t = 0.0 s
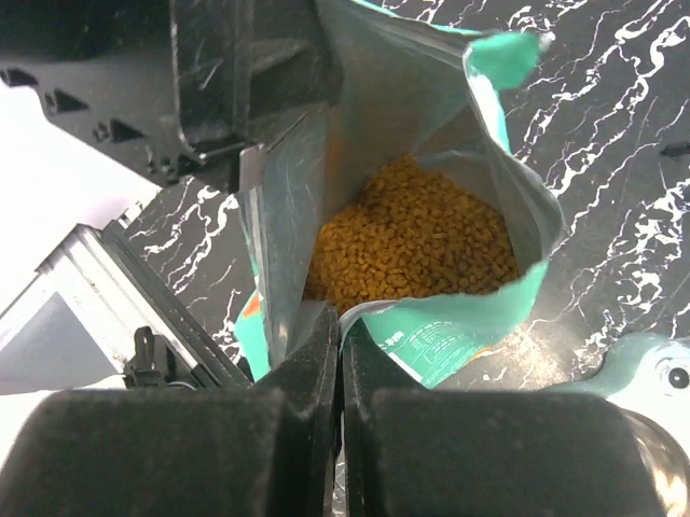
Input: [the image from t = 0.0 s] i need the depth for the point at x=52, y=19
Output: 66 millimetres
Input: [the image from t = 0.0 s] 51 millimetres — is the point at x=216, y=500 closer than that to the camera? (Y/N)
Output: Y
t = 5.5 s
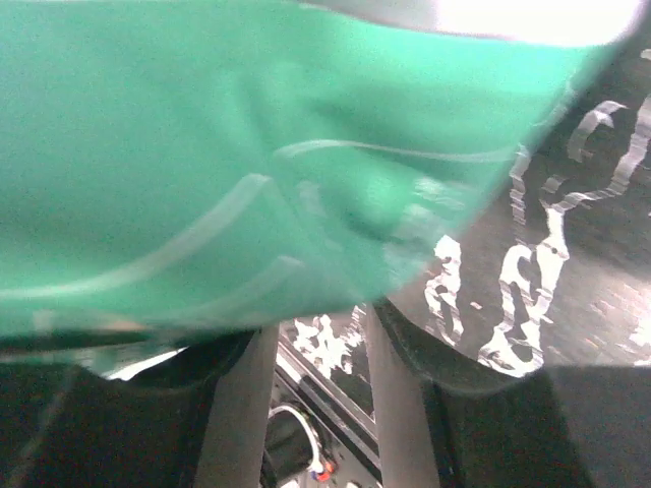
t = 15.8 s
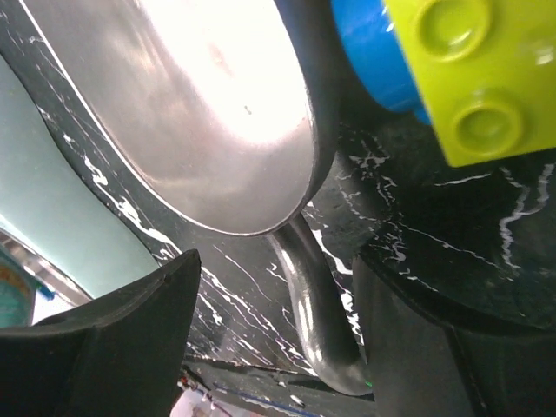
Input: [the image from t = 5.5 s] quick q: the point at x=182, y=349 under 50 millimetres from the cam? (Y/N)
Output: N
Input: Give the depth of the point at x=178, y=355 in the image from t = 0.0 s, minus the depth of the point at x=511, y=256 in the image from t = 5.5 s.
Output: 319 millimetres
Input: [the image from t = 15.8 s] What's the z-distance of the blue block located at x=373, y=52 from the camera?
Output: 57 millimetres
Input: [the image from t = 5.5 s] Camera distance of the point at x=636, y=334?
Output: 181 millimetres
